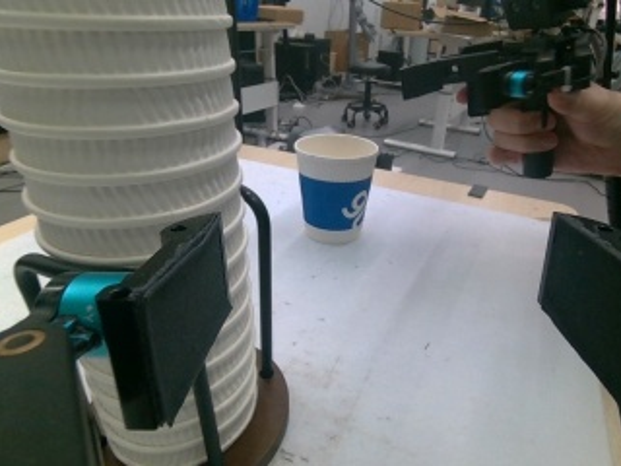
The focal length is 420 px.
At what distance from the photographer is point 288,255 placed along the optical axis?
40.2 cm

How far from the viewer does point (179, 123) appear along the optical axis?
136 mm

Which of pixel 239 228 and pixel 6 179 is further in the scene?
pixel 6 179

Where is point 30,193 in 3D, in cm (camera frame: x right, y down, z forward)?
(-9.3, -1.3, 14.8)

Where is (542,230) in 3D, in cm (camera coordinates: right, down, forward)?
(26.1, -0.3, 45.2)

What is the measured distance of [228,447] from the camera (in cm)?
21.6

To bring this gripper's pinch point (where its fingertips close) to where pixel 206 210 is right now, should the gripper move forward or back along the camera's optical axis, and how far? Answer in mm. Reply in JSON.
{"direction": "forward", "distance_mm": 42}

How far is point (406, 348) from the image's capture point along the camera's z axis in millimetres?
292

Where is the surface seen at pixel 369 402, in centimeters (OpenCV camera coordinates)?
(3.6, 10.3, 25.2)

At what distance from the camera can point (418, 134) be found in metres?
2.967

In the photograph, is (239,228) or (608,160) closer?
(239,228)

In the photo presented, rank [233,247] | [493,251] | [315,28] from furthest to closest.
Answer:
[315,28] > [493,251] > [233,247]

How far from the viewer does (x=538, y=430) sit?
0.232m

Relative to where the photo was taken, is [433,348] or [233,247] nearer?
[233,247]

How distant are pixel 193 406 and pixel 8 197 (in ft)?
7.413

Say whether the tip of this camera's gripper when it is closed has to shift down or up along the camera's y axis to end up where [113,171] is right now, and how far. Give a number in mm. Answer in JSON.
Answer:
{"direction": "up", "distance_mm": 26}

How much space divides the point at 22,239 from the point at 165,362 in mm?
433

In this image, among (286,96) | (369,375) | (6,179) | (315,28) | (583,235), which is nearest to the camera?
(583,235)

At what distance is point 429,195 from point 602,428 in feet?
1.179

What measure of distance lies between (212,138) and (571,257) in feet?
0.383

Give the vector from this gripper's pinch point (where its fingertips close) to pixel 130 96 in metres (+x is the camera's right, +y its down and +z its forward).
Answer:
(-0.072, -0.047, 0.015)

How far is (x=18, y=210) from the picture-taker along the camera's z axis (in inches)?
74.48

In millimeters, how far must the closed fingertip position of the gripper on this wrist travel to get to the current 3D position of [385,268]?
276

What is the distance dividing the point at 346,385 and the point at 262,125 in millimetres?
2801

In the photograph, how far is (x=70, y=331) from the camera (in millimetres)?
77

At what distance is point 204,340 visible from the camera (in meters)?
0.092

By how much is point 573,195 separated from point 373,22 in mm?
2645
